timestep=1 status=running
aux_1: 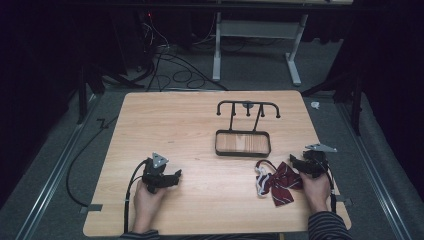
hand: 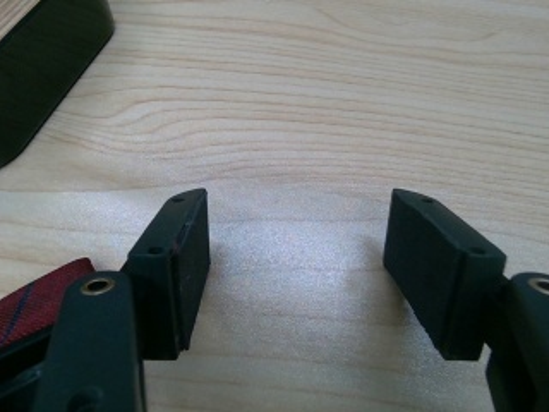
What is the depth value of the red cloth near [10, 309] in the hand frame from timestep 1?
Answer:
Depth: 7.9 centimetres.
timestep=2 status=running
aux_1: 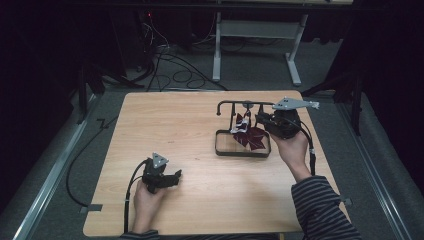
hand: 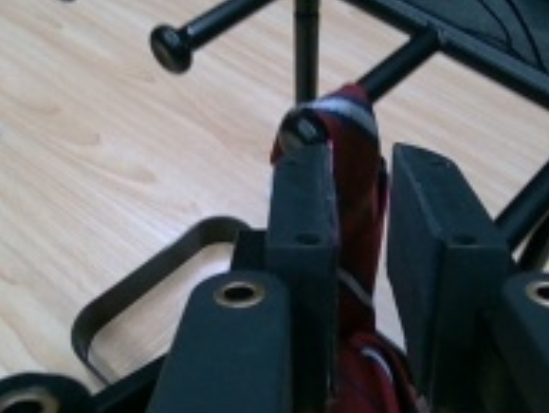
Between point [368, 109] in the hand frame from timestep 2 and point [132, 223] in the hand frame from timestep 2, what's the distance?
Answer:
Approximately 24.9 centimetres.
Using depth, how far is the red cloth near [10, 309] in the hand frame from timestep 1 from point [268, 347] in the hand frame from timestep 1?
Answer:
roughly 6.0 centimetres
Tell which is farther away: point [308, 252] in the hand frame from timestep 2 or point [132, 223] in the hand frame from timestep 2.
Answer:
It's point [132, 223] in the hand frame from timestep 2.
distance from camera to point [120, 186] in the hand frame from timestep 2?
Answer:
Around 36.9 centimetres.
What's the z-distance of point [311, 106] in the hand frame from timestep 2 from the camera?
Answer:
The depth is 11.8 centimetres.
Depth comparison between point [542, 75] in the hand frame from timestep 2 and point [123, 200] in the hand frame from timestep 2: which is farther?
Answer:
Point [123, 200] in the hand frame from timestep 2.
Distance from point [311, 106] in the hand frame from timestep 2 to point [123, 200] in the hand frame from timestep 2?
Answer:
26.1 centimetres
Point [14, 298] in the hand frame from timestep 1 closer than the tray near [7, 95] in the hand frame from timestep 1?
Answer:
yes
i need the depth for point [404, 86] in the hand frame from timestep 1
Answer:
It's roughly 14.5 centimetres from the lens.
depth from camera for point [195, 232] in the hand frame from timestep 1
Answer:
Point [195, 232] in the hand frame from timestep 1 sits about 7.9 centimetres away.
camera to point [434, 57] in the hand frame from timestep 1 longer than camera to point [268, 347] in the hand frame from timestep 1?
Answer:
yes
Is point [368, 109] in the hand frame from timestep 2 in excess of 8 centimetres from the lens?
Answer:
yes
